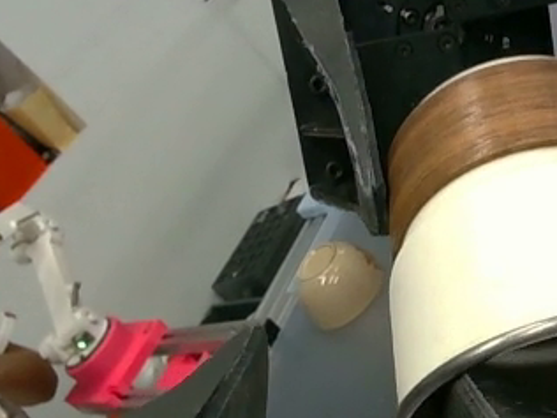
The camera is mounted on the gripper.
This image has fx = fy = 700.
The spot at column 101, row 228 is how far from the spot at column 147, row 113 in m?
They're about 0.40 m apart.
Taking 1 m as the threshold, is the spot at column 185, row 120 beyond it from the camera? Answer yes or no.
yes
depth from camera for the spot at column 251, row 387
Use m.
It's roughly 0.11 m from the lens.
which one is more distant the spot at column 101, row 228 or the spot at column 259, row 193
The spot at column 259, row 193, I'd say.
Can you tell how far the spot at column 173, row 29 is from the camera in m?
About 2.36 m.
